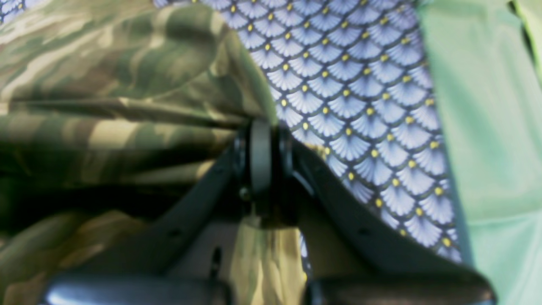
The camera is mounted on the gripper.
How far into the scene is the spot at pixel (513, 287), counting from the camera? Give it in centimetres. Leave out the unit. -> 18.0
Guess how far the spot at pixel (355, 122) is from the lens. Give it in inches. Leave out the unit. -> 8.0
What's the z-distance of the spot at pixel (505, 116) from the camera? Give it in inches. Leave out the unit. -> 9.2
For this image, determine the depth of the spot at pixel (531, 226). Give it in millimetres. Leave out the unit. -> 198
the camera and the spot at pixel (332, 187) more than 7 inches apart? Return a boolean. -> False
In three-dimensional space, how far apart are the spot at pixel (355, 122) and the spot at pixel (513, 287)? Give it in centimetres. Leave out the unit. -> 18.1
